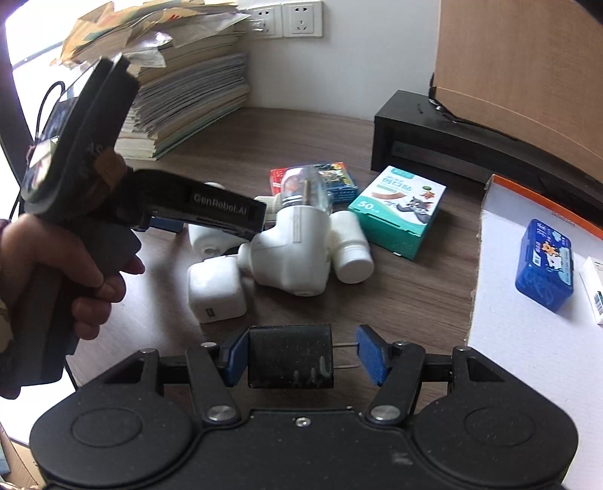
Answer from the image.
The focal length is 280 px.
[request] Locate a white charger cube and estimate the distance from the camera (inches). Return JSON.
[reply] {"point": [217, 288], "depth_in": 7.4}
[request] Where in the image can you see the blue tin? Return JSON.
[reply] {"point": [545, 270]}
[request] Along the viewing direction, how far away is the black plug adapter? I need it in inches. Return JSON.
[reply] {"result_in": 4.9}
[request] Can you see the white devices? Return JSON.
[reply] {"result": true}
